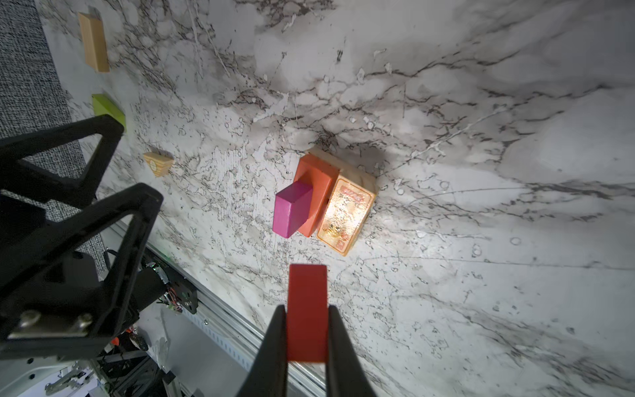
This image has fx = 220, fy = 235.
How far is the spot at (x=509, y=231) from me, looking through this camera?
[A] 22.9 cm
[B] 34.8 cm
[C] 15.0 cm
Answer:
C
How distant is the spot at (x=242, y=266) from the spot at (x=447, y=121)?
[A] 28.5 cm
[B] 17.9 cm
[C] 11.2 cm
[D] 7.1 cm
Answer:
A
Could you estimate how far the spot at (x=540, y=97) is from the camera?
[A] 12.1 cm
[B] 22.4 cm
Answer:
A
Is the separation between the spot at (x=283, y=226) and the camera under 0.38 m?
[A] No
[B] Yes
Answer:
B
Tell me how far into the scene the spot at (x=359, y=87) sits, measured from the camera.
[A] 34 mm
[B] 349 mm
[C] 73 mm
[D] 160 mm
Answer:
D
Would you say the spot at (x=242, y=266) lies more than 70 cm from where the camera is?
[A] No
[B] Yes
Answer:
A
